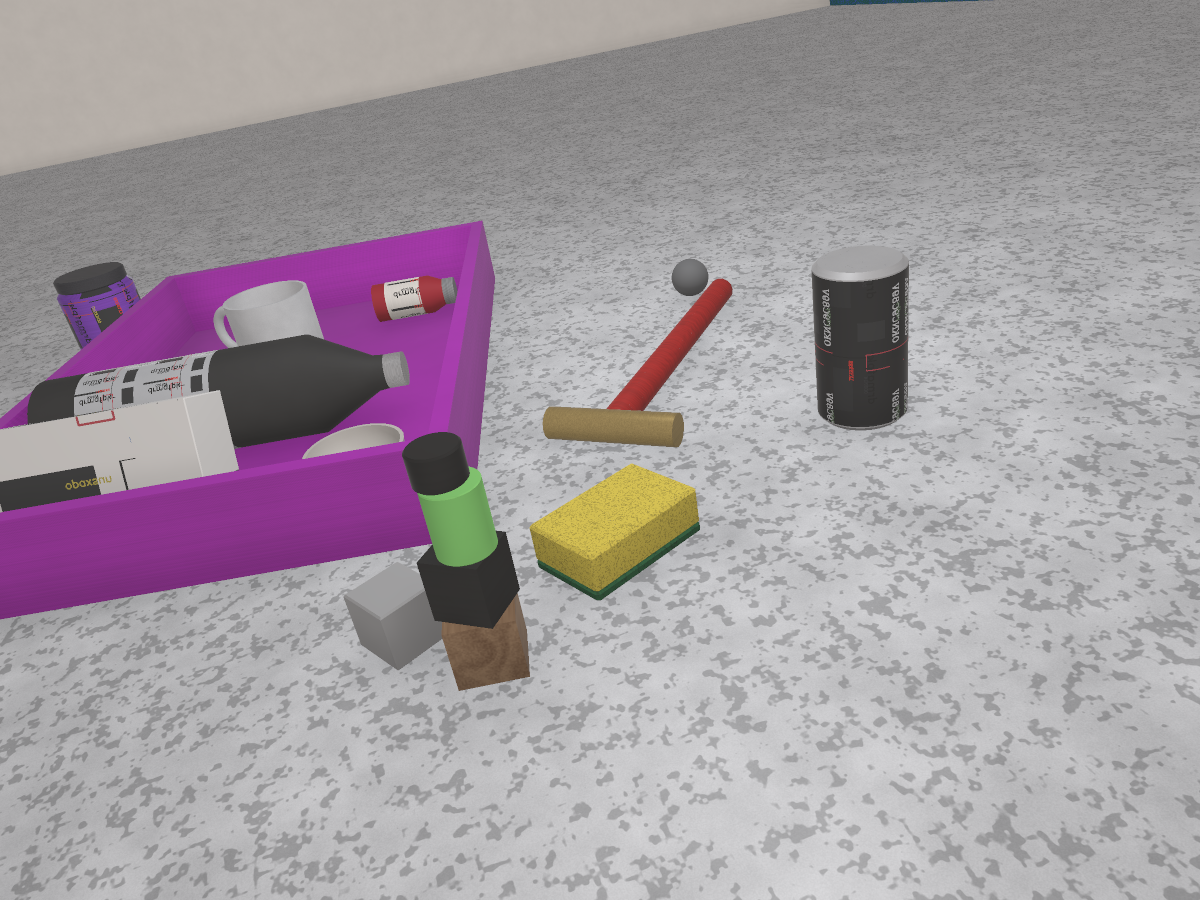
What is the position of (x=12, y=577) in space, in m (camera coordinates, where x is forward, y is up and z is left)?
(0.606, -0.087, 0.399)

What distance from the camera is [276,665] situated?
20.82 inches

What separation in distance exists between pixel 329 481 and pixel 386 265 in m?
0.589

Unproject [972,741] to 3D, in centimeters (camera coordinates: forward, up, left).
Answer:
(40.3, -13.2, -16.9)

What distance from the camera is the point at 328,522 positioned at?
1.982 feet

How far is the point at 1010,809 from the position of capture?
1.215ft

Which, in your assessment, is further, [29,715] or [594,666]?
[29,715]

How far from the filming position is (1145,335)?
0.723m

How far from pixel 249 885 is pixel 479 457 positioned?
1.241ft

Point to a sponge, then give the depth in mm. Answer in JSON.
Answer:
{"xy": [615, 530], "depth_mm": 538}

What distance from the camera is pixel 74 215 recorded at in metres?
2.140

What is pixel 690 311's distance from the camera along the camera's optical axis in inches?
33.88

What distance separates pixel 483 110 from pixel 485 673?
2.475m

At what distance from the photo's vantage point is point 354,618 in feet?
1.699

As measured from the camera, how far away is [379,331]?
1024mm

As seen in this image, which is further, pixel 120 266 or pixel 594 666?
pixel 120 266

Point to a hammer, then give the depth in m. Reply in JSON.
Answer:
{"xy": [642, 389], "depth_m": 0.732}

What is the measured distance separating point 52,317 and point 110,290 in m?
0.351

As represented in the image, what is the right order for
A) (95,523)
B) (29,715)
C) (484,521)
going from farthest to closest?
1. (95,523)
2. (29,715)
3. (484,521)
